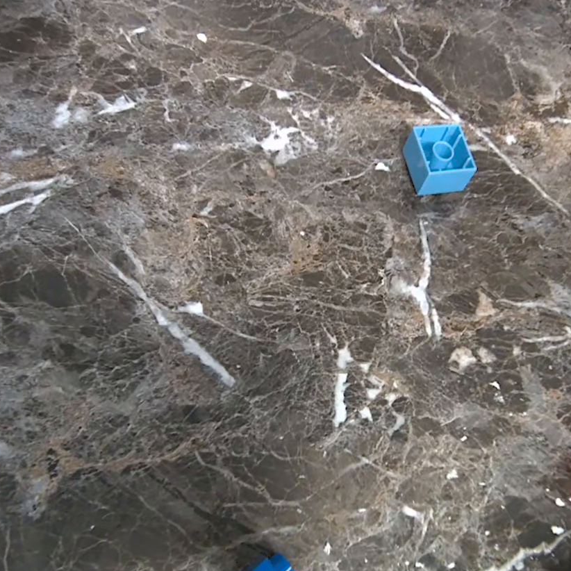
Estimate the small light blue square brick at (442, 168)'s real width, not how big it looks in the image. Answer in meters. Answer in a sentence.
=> The estimated width of the small light blue square brick at (442, 168) is 0.039 meters.
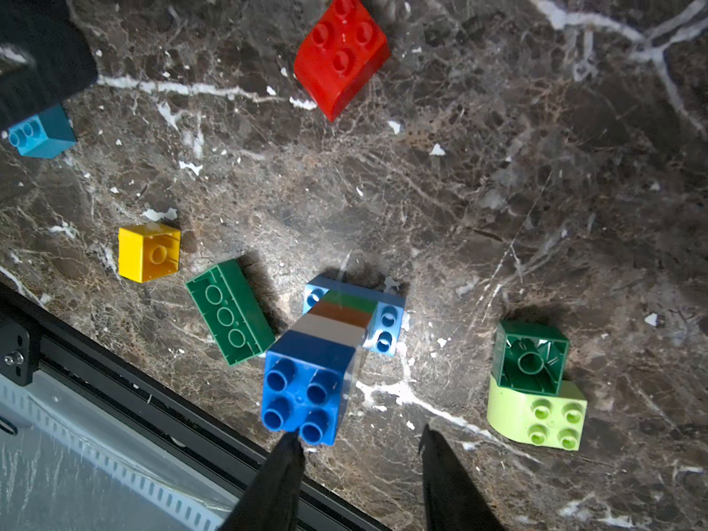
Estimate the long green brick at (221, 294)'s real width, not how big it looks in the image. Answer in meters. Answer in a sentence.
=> The estimated width of the long green brick at (221, 294) is 0.038 meters.
